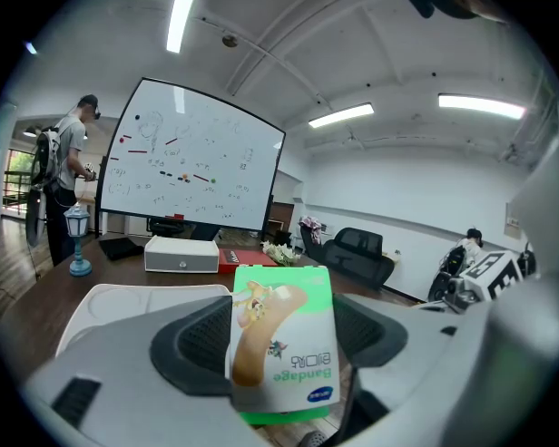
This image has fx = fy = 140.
How much farther than the small green bandage package at (282, 346) is the spot at (270, 247) from the camera, in centimetres?

65.9 cm

What's the straight distance from the spot at (208, 182) over to the small green bandage package at (282, 346), in centimetres?

97.6 cm

The spot at (201, 223) vs the spot at (323, 179): is the first one farther from the camera? True or false?

False

How far does the spot at (208, 182) lie from the point of view of this shot, in centimetres?

84.3 cm

Please tell me the depth of the spot at (271, 175) as seen from the camera. I need it in centimetres.

109.2 cm

Please report how much more distance separates the camera from the spot at (186, 152) than from the spot at (345, 292). I need it in centimetres.

22.6 cm

